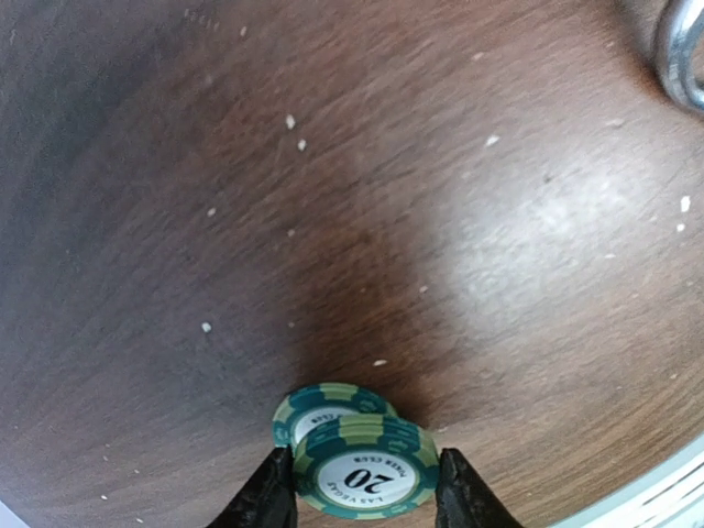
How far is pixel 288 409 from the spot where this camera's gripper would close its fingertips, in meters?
0.03

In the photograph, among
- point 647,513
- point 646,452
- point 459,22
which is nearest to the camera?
point 459,22

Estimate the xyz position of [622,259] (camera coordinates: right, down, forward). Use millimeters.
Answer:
(72, -4, 85)

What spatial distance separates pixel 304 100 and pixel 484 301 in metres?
0.07

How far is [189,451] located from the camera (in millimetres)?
115

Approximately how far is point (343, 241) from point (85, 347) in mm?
97

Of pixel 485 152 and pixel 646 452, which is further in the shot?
pixel 646 452

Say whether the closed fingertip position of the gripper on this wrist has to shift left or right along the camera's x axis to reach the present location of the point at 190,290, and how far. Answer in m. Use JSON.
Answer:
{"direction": "left", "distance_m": 0.046}

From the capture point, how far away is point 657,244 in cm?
8.3

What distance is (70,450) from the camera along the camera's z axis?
0.408ft

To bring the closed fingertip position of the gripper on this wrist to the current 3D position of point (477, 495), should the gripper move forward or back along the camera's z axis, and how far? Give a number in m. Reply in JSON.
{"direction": "back", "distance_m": 0.027}

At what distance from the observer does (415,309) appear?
9.2 cm

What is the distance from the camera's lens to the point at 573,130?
0.07 metres

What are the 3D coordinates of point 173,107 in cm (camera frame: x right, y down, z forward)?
(-4.5, -4.0, 7.4)

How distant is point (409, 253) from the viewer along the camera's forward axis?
8.7cm

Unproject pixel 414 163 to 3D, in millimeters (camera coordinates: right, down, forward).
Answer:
(12, -25, 79)

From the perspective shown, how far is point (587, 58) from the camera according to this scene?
6.7cm

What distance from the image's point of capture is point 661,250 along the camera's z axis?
3.29 inches

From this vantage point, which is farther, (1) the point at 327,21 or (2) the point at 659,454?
(2) the point at 659,454

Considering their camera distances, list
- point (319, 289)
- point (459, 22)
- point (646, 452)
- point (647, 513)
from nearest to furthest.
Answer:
point (459, 22), point (319, 289), point (646, 452), point (647, 513)

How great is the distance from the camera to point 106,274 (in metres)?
0.09

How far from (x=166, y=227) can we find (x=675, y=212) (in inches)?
5.54

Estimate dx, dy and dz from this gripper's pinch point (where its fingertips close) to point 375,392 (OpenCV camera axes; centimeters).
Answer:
(0.3, -2.0, 0.8)

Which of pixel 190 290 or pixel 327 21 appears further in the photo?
pixel 190 290

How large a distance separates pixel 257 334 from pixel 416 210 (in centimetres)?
5.2

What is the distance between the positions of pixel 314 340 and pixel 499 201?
0.06 m

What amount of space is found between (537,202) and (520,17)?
0.147ft
